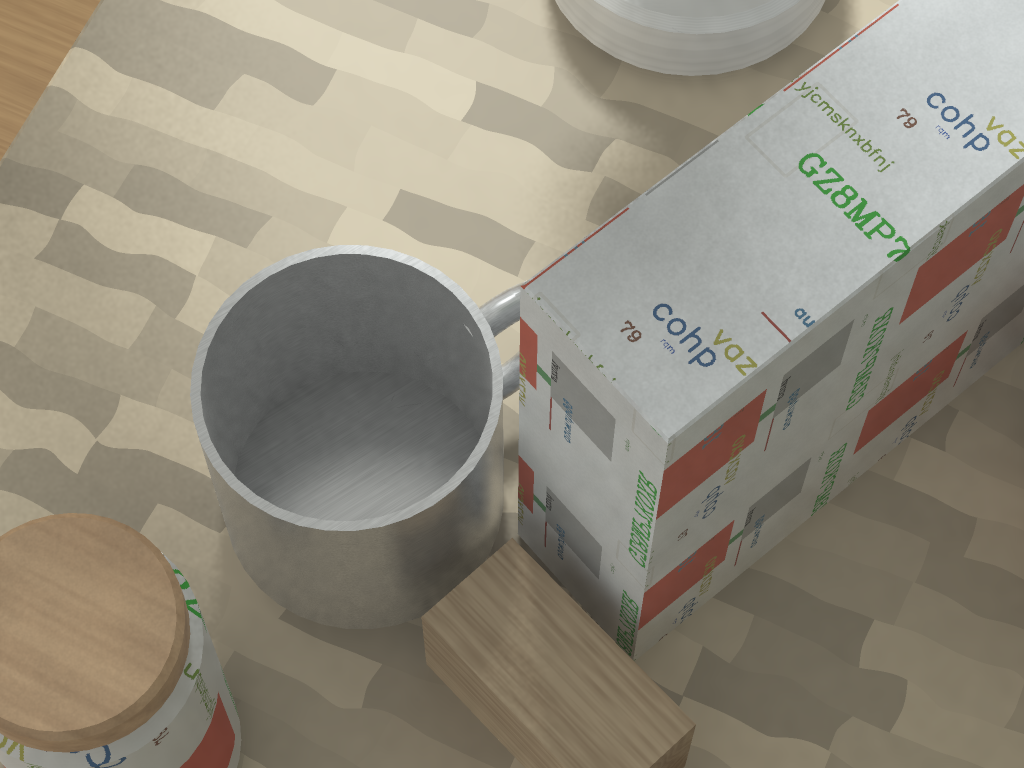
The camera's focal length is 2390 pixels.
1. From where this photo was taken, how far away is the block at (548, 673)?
About 69.9 centimetres
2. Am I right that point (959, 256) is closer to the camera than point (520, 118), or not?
Yes
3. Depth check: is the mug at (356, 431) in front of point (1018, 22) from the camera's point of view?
No
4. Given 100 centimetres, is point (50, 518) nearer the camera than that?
Yes
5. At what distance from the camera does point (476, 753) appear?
About 73.8 centimetres
